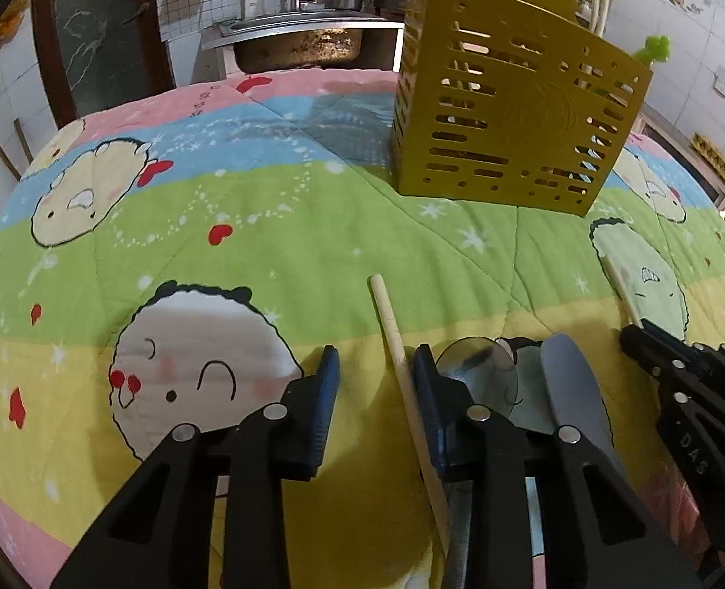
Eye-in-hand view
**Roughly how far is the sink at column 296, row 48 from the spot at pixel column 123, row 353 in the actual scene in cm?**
99.0 centimeters

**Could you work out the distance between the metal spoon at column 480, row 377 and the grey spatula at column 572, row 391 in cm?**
4.5 centimeters

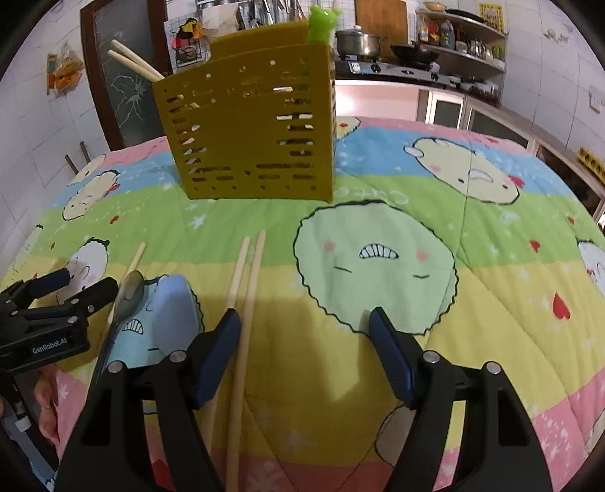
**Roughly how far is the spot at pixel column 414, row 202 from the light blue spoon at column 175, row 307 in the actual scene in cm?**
19.9 centimeters

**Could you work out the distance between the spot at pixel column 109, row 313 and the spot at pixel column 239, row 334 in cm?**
11.7 centimeters

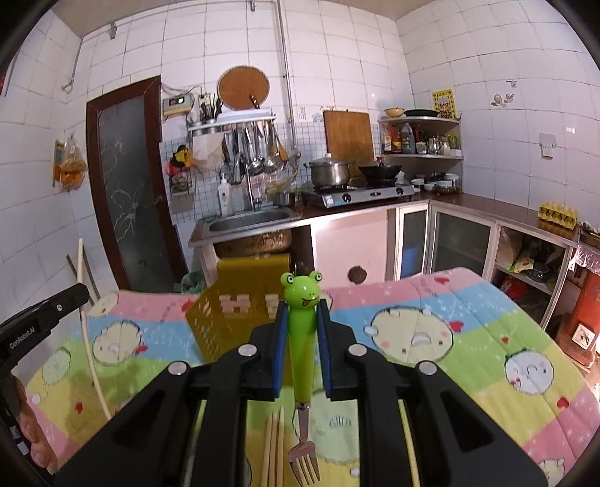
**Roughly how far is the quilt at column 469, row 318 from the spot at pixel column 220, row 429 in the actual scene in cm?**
44.0 centimeters

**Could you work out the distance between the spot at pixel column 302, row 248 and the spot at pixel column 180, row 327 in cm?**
93.8 centimeters

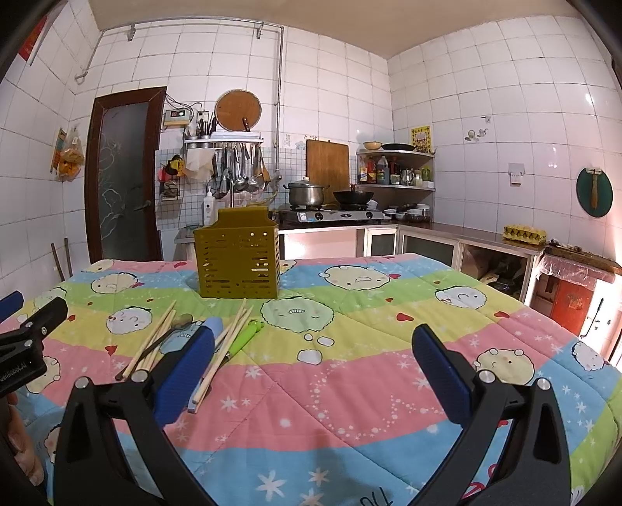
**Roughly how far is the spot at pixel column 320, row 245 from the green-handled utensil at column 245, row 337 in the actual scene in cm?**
126.7 centimeters

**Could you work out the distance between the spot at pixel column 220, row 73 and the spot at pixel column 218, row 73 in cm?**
1.9 centimeters

